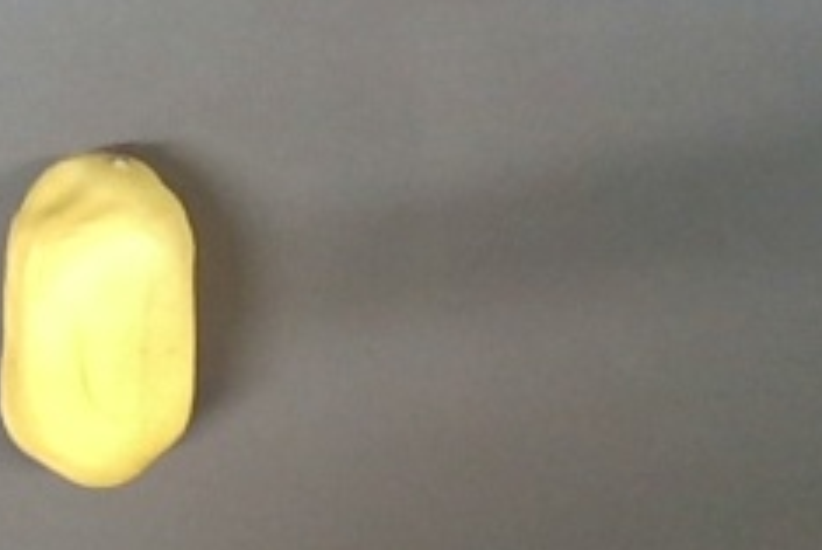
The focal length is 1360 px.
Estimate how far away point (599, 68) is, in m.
0.375
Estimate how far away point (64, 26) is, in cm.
37.4
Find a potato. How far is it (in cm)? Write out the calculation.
Location: (96, 317)
Edges: (97, 152), (97, 488)
Size in pixels = 488 - 152 = 336 px
Real size ~ 9.0 cm
Depth = focal length * real size / size in pixels = 1360 * 9.0 / 336 = 36.4 cm
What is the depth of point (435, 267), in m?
0.389
